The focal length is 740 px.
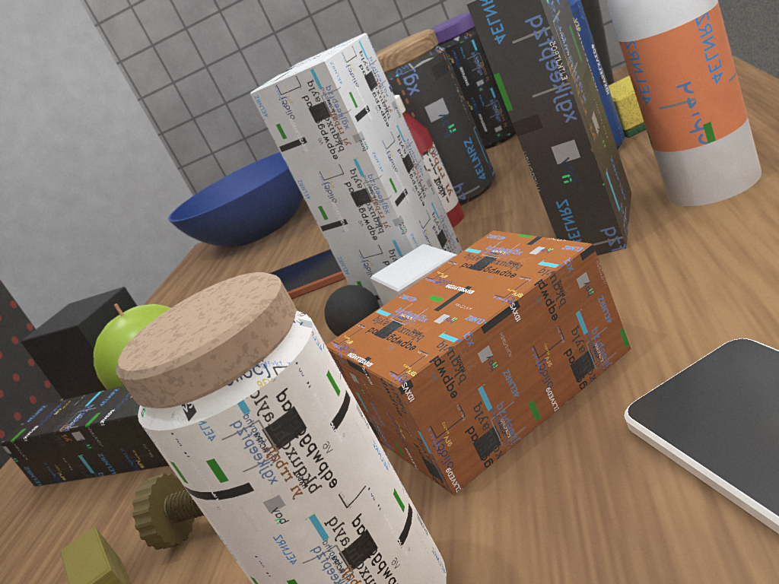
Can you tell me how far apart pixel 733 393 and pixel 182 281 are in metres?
0.707

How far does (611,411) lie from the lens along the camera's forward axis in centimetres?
34.4

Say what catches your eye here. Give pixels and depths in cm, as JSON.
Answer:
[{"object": "bolt", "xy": [163, 512], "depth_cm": 39.3}]

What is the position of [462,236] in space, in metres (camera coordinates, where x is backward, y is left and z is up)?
(-0.621, -0.061, 0.046)

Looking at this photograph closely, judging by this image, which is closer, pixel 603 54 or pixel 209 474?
pixel 209 474

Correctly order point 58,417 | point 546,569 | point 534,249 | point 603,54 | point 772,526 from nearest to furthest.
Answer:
1. point 772,526
2. point 546,569
3. point 534,249
4. point 58,417
5. point 603,54

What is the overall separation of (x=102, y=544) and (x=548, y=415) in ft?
0.785

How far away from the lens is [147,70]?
1034 mm

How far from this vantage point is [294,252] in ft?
2.618

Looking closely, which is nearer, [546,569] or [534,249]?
[546,569]

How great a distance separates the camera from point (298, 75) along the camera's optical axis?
1.568ft

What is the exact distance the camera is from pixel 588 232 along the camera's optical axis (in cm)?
47.9

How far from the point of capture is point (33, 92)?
127.70 inches

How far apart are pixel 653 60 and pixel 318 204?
23.7cm

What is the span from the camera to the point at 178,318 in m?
0.256

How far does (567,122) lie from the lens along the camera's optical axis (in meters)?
0.447

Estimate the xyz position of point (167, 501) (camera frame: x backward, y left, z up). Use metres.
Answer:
(-0.395, 0.118, -0.112)

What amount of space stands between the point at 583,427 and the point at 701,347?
2.81 inches
